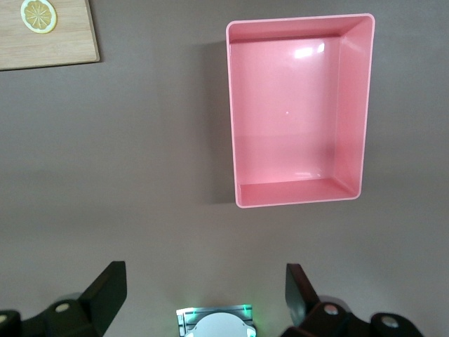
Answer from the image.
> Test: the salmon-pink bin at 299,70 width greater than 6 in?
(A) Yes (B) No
A
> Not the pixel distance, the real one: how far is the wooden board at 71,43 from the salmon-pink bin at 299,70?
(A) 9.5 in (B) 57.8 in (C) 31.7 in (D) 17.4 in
D
